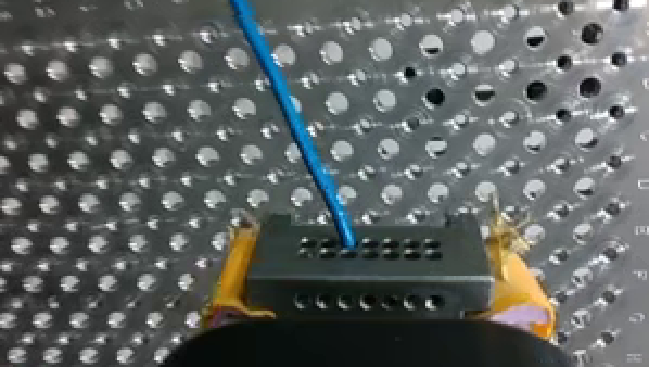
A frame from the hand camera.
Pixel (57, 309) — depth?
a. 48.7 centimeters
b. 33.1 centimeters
b. 33.1 centimeters
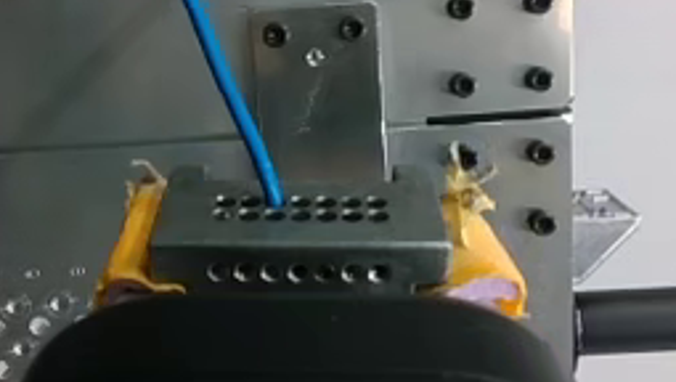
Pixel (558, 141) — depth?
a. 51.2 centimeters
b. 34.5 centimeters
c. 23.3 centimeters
b. 34.5 centimeters
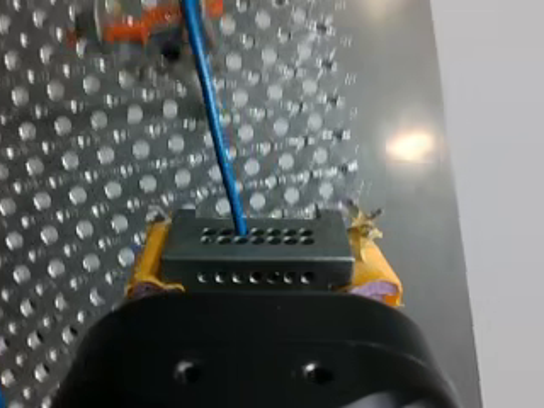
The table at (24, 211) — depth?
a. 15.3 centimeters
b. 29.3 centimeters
b. 29.3 centimeters
